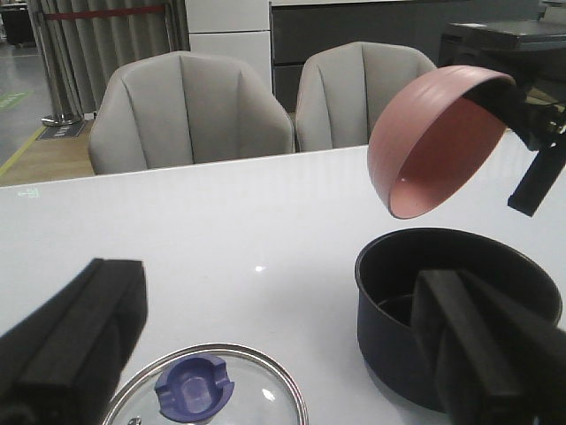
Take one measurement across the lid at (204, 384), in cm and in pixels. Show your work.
Real size ≈ 15.4 cm
Opposite edges: (126, 384), (295, 384)
Size in pixels = 295 - 126 = 169 px
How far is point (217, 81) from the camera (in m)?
1.107
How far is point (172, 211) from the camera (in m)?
0.708
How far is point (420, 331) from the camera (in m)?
0.107
